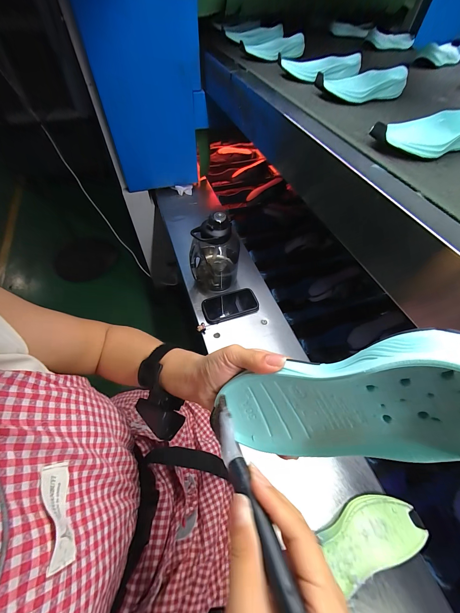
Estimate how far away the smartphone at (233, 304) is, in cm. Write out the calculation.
Edges: (203, 313), (256, 298)
Real span parallel to the image plane ≈ 16.1 cm
Span in pixels = √((256 - 203)² + (313 - 298)²) = 55 px
Focal length ≈ 240 px
Distance = focal length × real span / span in pixels = 240 × 16.1 / 55 = 70.3 cm
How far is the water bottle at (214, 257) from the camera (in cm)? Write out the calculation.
Edges: (214, 211), (214, 292)
Real span parallel to the image plane ≈ 22.6 cm
Span in pixels = 292 - 211 = 81 px
Distance = focal length × real span / span in pixels = 240 × 22.6 / 81 = 67.0 cm
